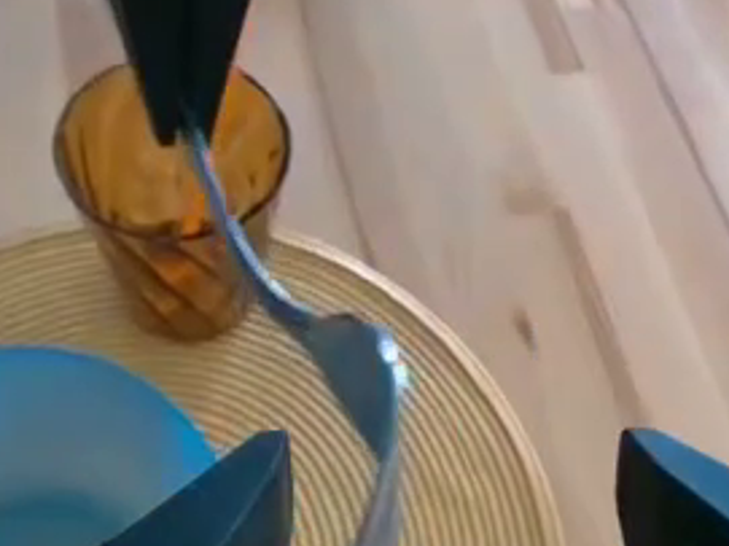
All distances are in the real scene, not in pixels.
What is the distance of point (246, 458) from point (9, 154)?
0.417m

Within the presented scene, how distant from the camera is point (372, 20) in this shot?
54.4 centimetres

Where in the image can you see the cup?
[176,200]

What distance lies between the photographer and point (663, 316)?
0.459 m

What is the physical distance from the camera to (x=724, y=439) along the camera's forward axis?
42.6cm

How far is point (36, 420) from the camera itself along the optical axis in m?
0.357

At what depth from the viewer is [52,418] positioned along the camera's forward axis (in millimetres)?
356

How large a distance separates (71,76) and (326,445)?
0.835 feet

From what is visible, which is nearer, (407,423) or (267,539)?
(267,539)

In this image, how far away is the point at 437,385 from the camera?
1.389 ft

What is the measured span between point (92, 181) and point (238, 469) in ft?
0.965

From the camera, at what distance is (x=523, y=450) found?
410mm

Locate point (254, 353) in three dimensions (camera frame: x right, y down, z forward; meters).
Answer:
(-0.052, 0.039, 0.422)

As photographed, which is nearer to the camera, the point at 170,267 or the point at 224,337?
the point at 170,267

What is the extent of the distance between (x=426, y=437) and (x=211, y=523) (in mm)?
338

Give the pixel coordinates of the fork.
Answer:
[359,367]

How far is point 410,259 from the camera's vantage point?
46.0cm

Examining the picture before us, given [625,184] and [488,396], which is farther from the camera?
[625,184]

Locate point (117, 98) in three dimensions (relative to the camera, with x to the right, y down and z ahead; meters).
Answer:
(-0.099, -0.070, 0.361)
